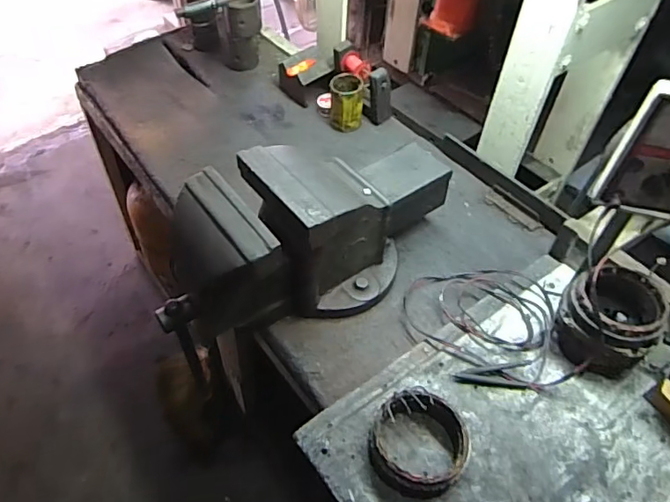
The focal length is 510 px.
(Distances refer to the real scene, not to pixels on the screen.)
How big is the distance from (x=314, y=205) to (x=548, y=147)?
1.043 meters

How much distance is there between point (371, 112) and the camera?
1.261 meters

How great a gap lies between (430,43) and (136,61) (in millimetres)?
1748

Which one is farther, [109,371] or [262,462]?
[109,371]

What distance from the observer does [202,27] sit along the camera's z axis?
1469mm

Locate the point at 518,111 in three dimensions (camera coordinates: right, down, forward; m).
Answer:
(0.392, -0.304, 1.159)

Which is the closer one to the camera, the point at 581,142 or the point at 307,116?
the point at 307,116

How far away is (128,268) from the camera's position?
199.8cm

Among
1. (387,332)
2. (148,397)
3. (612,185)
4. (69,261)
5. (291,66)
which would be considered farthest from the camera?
(69,261)

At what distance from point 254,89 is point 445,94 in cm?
74.4

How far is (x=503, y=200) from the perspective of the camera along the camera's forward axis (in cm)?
112.7

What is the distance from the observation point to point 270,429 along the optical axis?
1.502 meters

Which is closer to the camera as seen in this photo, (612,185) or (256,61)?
(612,185)

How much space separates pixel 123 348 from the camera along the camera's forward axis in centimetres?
176.3

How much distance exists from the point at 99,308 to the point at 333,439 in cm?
142.9

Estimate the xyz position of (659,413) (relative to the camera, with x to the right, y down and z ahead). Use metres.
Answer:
(0.470, 0.238, 0.804)

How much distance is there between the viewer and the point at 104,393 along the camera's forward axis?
1.633 meters

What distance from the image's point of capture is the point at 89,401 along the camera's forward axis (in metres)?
1.604

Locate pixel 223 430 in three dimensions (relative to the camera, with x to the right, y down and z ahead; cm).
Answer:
(-34.2, 54.7, 152.2)

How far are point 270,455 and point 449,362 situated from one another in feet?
2.785

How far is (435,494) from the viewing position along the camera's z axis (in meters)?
0.693

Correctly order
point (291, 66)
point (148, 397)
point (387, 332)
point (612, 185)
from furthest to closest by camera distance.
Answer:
point (148, 397), point (291, 66), point (387, 332), point (612, 185)

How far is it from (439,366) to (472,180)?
1.556ft
